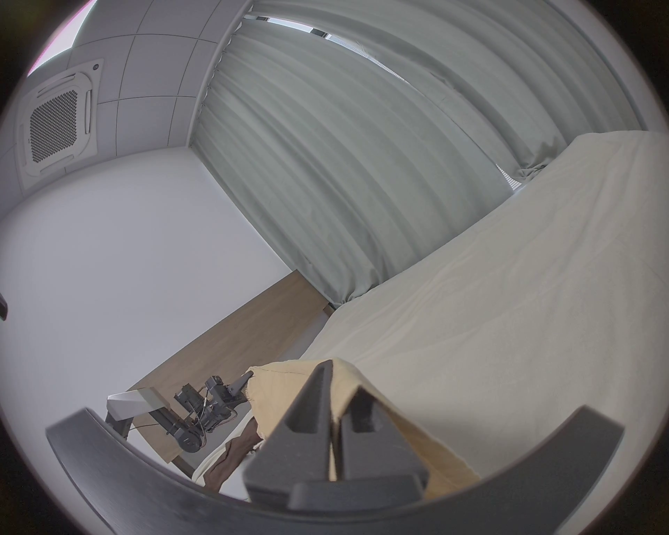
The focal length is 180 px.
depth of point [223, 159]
~1.4m

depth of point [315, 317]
~1.3m

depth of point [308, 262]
~1.5m

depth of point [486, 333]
~0.3m

